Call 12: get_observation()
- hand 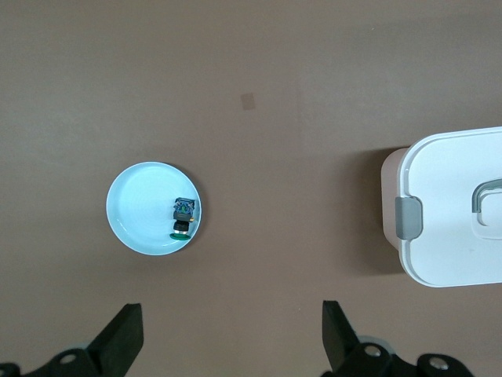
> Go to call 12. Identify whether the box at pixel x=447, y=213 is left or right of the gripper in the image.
right
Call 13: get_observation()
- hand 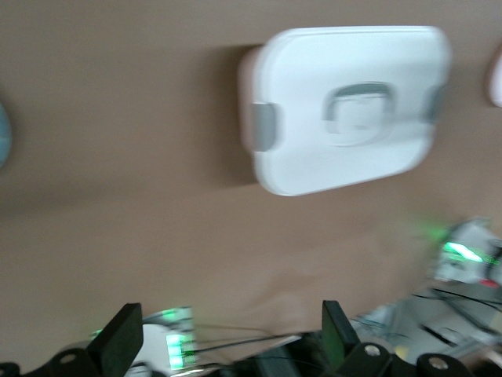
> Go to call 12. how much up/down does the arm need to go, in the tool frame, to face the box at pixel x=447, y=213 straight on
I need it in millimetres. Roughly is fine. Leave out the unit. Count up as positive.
6
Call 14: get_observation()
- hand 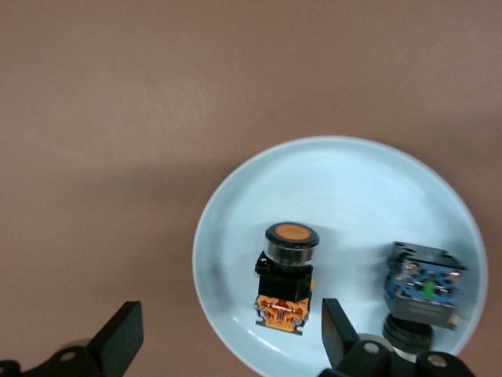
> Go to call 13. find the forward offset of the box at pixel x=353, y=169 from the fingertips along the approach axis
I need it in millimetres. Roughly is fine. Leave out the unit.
356
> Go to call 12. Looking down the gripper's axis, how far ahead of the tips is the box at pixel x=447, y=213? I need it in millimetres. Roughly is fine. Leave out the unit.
285
